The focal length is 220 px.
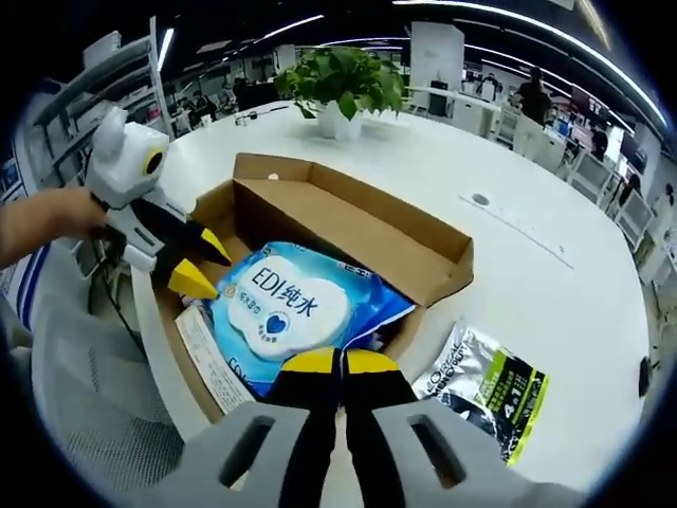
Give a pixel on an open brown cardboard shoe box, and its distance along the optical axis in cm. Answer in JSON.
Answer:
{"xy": [349, 222], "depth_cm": 25.4}

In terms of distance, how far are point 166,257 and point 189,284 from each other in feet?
0.108

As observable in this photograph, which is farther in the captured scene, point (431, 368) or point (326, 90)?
point (326, 90)

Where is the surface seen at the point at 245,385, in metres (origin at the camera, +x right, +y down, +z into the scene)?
(-0.066, 0.096, 0.126)

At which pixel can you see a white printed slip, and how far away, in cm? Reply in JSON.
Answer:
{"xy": [206, 365], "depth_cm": 13.1}

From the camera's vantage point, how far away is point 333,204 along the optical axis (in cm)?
30.7

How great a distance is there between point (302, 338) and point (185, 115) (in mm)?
5818

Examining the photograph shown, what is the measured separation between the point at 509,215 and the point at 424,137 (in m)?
0.429

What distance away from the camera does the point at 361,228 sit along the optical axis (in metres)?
0.251

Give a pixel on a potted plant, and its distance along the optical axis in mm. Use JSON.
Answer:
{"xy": [344, 79], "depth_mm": 438}

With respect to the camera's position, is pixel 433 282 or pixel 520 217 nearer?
pixel 433 282

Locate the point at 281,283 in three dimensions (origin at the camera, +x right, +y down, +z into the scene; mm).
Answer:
(-46, 26, 171)

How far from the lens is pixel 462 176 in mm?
450

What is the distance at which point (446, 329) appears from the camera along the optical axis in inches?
8.38

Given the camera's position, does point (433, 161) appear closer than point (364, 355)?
No

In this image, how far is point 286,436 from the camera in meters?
0.044

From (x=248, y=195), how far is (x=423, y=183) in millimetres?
336

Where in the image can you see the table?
(550,286)

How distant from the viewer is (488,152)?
0.585 meters

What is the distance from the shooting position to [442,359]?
0.618ft

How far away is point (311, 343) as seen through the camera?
0.127m
